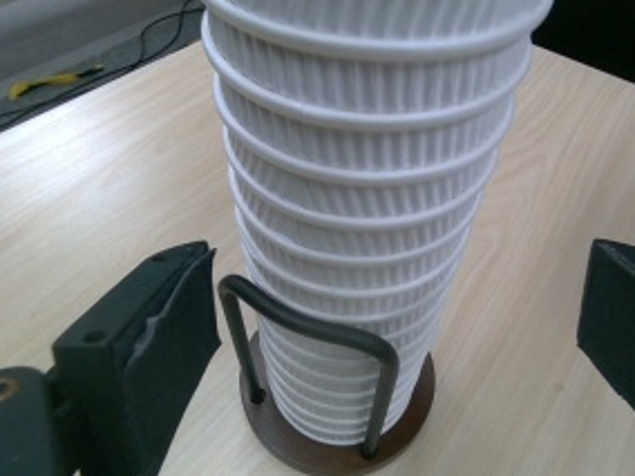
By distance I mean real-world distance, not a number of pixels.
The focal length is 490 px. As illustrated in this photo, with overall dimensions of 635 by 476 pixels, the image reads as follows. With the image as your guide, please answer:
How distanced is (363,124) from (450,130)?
0.020 m

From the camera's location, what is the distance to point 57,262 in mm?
330

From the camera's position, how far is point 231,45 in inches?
3.85

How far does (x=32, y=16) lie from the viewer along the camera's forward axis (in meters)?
1.648

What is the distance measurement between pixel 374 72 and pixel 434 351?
23.4 cm

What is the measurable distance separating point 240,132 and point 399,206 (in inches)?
1.60

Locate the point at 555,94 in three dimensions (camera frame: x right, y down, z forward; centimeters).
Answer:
(24.7, -14.8, 48.4)

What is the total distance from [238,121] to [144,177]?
29.7 cm

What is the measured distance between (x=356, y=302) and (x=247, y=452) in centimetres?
15.1

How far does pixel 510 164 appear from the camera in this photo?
409 millimetres

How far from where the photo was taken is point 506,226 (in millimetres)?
361

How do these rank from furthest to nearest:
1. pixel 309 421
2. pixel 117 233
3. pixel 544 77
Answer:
1. pixel 544 77
2. pixel 117 233
3. pixel 309 421

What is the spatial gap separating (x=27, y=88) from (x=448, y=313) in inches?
64.25

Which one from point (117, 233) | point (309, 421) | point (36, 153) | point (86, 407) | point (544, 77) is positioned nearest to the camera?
point (86, 407)

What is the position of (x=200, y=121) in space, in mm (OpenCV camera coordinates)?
(-102, -102, 434)

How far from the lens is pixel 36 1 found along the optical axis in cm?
164.2

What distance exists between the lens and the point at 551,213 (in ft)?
1.219

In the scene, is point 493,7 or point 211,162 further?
point 211,162

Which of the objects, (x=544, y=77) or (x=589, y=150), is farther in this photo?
(x=544, y=77)

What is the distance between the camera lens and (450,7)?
0.081 metres

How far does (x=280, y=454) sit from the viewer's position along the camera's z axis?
0.242 meters

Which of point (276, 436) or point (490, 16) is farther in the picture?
point (276, 436)

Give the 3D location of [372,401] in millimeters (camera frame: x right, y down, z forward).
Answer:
(23, 68, 201)
